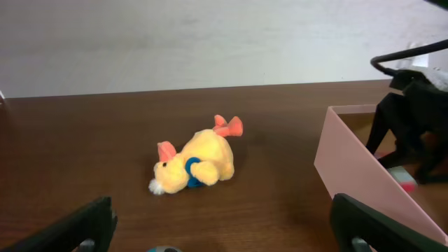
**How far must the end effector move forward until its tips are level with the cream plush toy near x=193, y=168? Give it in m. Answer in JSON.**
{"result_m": 0.172}

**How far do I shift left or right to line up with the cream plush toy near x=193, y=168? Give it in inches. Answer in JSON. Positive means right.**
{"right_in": -1.6}

